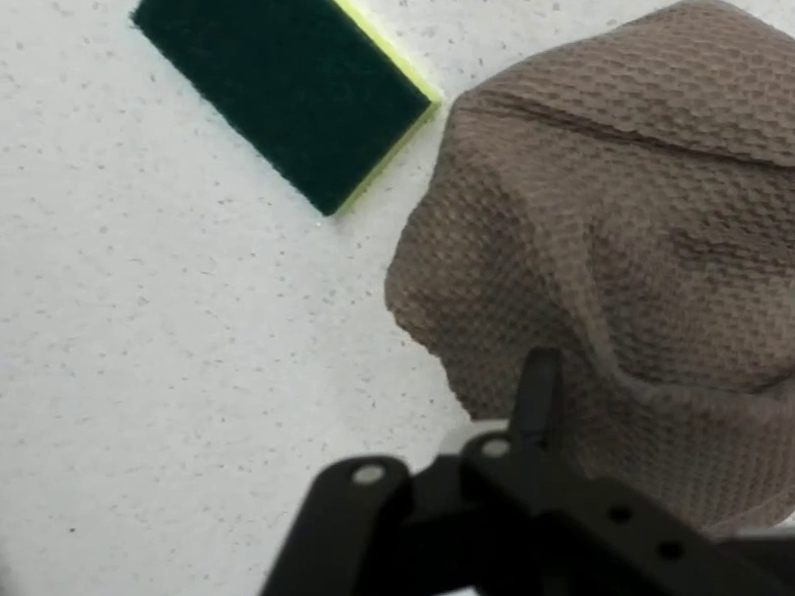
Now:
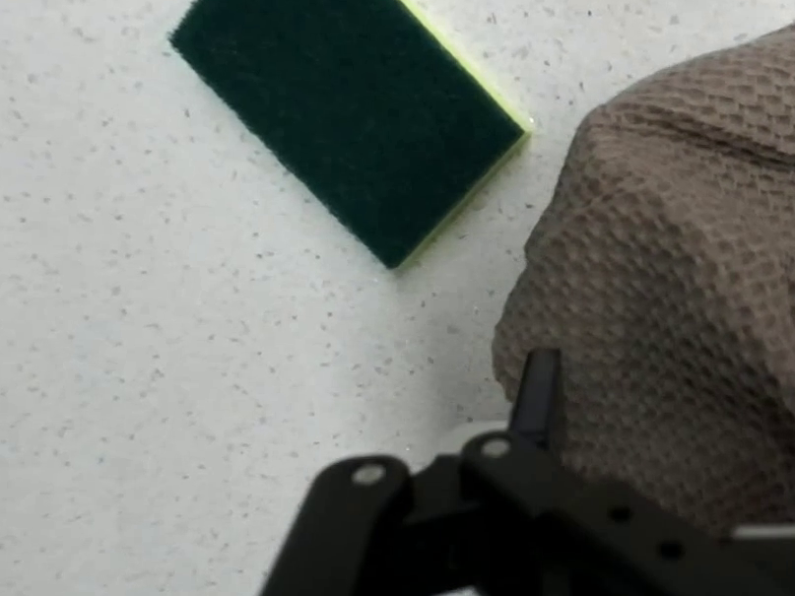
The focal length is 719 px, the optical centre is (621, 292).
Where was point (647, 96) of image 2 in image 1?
[504, 84]
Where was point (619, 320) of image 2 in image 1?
[474, 265]
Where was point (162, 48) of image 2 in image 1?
[127, 22]
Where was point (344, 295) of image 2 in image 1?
[293, 236]
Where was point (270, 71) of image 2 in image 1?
[217, 47]
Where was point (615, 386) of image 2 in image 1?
[474, 316]
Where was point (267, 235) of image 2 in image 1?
[226, 185]
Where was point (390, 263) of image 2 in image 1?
[326, 211]
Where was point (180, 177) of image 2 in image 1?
[151, 134]
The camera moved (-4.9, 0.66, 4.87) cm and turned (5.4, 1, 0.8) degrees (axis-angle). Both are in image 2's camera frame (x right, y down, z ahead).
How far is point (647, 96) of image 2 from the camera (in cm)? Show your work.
Match in image 1: (504, 84)
Lens distortion: small
Without the rotation = (504, 84) rotated by (-5.4, -1, -0.8) degrees = (491, 157)
Parallax in x = 491 - 647 = -156 px
Pixels from centre = 491 - 621 = -130 px
Depth = (focal length * move right - pixels from centre * move ahead) / parallax = (719 * (-4.9) - (-130) * 4.87) / (-156) = (-3523.1 - (-633.1)) / (-156) = -2890 / (-156) = 18.5 cm
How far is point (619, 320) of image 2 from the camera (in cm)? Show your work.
Match in image 1: (474, 265)
Lens distortion: small
Without the rotation = (474, 265) rotated by (-5.4, -1, -0.8) degrees = (461, 335)
Parallax in x = 461 - 619 = -158 px
Pixels from centre = 461 - 621 = -160 px
Depth = (focal length * move right - pixels from centre * move ahead) / parallax = (719 * (-4.9) - (-160) * 4.87) / (-158) = (-3523.1 - (-779.2)) / (-158) = -2743.9 / (-158) = 17.4 cm
